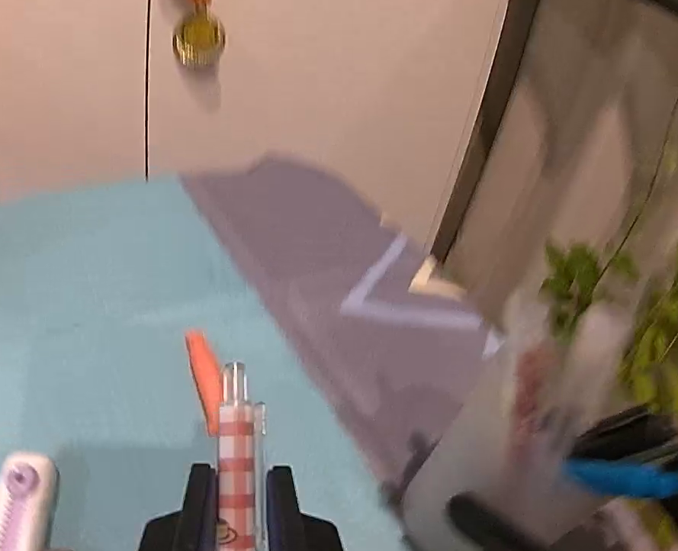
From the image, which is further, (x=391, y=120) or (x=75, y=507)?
(x=391, y=120)

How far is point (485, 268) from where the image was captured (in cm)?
93.1

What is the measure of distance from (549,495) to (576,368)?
1.92 inches

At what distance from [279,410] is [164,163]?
0.45 meters

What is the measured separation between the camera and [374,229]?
398 mm

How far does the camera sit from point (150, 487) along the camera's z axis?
17.7cm

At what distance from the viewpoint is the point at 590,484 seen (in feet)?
0.40

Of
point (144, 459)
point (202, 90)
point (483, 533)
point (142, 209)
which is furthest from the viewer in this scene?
point (202, 90)

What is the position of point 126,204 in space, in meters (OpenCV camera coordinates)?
(-0.170, -0.063, 0.355)

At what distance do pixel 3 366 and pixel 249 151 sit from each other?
474 mm

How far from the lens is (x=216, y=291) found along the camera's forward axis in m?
0.29

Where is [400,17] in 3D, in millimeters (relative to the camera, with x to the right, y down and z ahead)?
(102, -367, 590)

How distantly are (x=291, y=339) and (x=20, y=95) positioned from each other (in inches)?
17.29

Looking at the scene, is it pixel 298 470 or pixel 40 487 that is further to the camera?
pixel 298 470

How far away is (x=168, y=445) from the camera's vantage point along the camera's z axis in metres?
0.20

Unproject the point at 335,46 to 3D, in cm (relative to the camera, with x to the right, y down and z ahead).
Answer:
(0.9, -30.9, 58.0)

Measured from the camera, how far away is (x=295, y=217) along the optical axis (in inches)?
15.40

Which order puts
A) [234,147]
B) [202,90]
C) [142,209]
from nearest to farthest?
1. [142,209]
2. [202,90]
3. [234,147]

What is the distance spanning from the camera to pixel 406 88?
669 millimetres

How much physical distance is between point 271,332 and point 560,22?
0.74 meters

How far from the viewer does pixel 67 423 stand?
0.19 meters

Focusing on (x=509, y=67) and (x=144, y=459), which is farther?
(x=509, y=67)

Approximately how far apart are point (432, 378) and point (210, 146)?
44.9 cm
